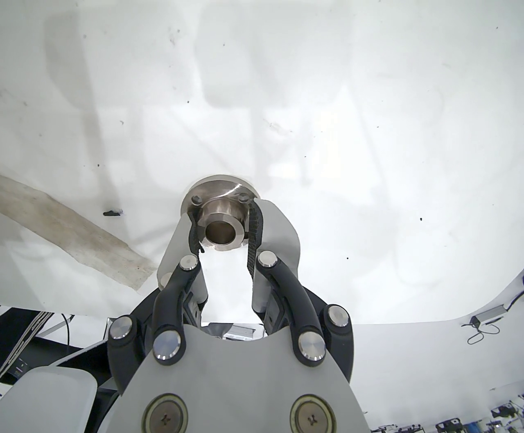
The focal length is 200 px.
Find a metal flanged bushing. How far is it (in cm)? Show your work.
Location: (222, 230)
Opposite edges: (208, 246), (226, 175)
Apparent size = √((226 - 208)² + (246 - 175)²) = 73 px
Actual size ≈ 4.3 cm
Distance = focal length × actual size / apparent size = 200 × 4.3 / 73 = 11.8 cm
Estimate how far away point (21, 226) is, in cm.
15.0
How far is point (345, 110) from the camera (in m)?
0.10
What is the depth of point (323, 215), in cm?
14.0
